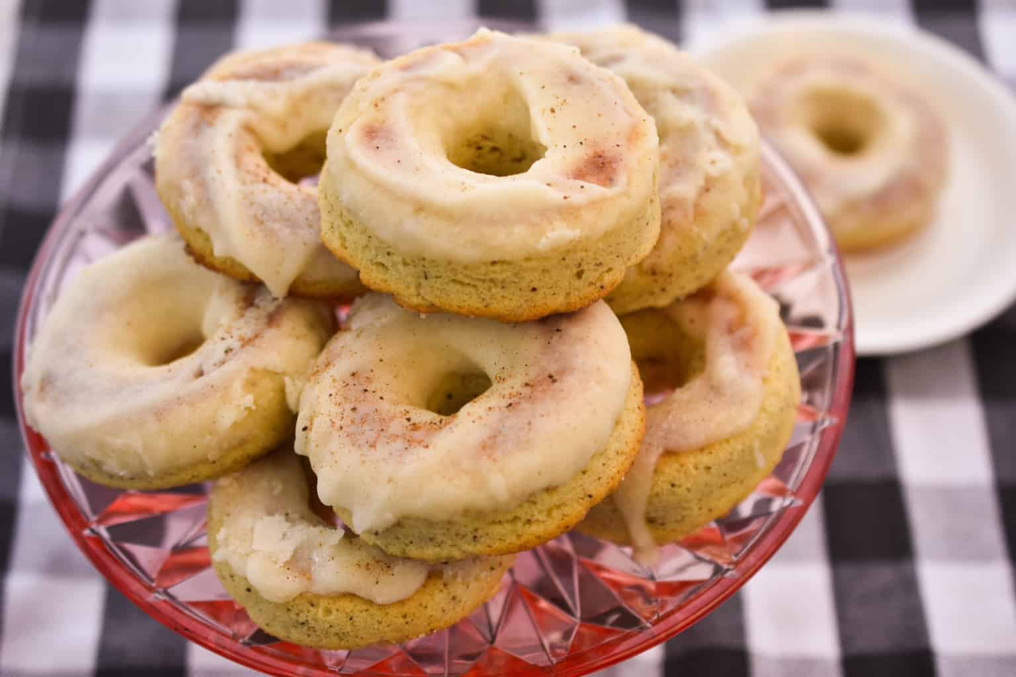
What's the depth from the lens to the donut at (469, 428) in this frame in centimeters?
~33.1cm
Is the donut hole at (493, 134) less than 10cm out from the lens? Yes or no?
no
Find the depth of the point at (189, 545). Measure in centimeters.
~38.2cm
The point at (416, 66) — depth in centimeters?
~35.6cm
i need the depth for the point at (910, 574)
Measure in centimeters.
~47.5cm
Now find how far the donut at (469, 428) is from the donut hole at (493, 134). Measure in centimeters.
~7.6cm
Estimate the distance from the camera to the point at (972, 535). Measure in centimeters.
~48.3cm
